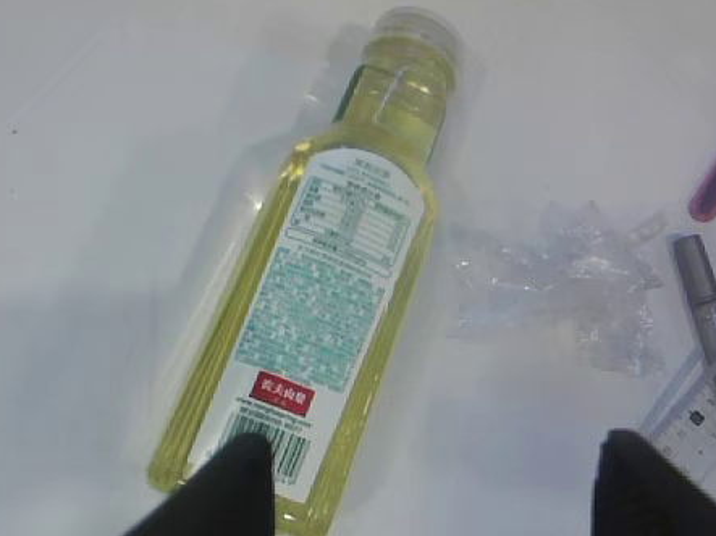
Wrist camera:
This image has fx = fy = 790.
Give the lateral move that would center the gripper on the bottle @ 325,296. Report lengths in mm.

Left 34 millimeters.

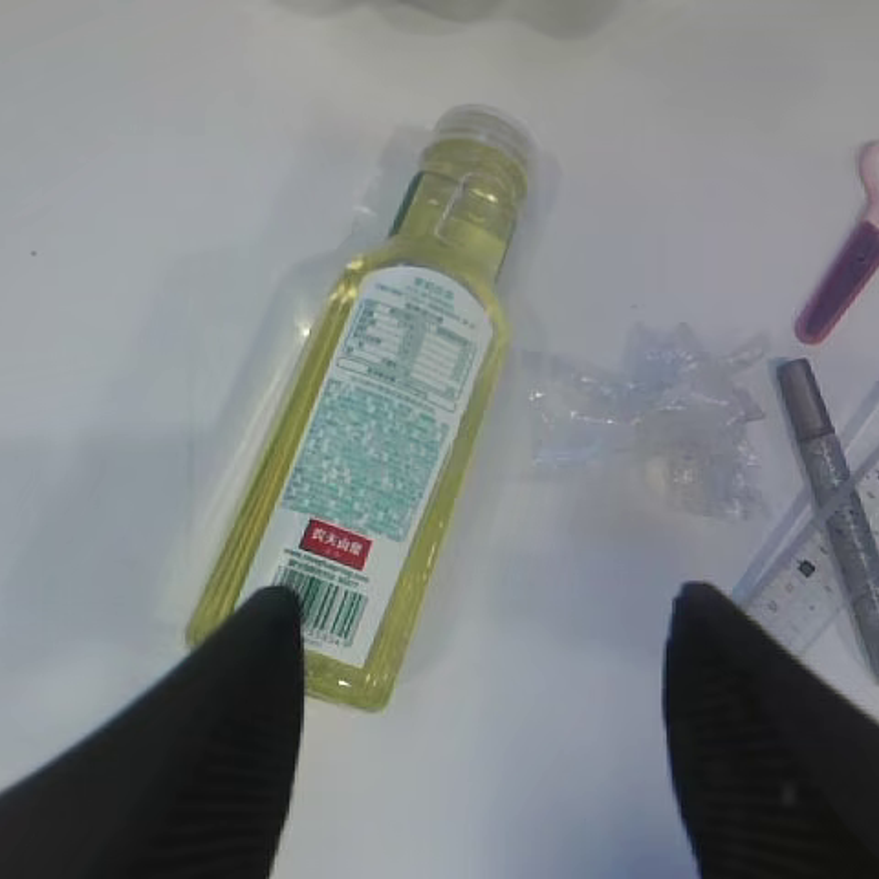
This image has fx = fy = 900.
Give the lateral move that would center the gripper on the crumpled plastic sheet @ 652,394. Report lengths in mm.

Right 68 millimeters.

